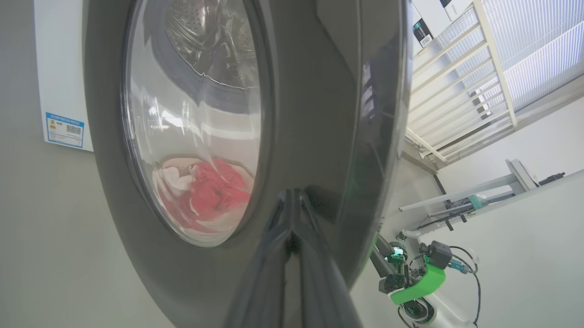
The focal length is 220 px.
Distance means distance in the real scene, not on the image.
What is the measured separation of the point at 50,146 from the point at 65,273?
0.999 feet

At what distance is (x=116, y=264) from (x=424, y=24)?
0.877 m

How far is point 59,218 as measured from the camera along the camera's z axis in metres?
0.467

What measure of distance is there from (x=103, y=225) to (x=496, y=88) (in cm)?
291.2

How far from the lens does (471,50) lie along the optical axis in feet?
5.642

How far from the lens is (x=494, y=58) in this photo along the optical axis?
1.748m

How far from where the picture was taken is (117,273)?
0.491 meters

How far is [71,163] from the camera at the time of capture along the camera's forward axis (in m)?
0.532

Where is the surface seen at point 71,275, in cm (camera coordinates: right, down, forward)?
(-45.5, 24.6, 43.7)

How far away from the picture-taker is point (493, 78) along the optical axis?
190.9 cm

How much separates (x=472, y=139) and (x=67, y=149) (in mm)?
3128

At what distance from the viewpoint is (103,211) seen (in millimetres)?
531

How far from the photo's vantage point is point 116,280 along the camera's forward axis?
48.4cm

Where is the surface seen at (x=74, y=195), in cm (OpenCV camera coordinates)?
(-51.1, 8.9, 50.6)

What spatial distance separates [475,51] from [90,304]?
101.23 inches

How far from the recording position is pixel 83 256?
0.465 meters

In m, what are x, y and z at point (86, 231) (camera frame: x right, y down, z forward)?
(-0.467, 0.168, 0.491)
